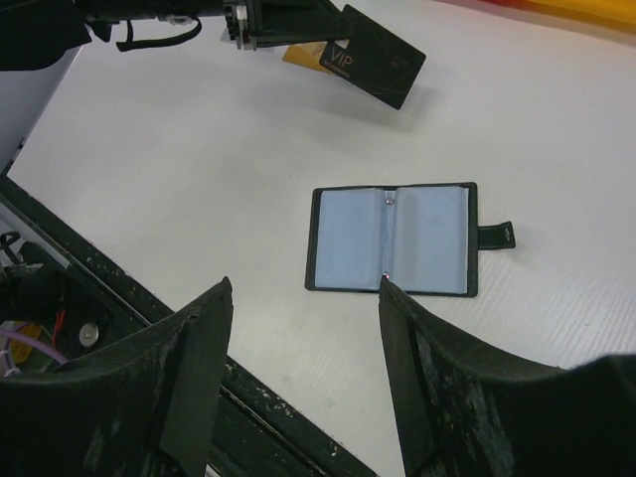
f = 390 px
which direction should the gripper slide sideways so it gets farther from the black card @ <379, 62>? left
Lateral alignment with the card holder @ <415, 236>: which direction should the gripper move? right
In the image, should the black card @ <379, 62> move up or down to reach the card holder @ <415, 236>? down
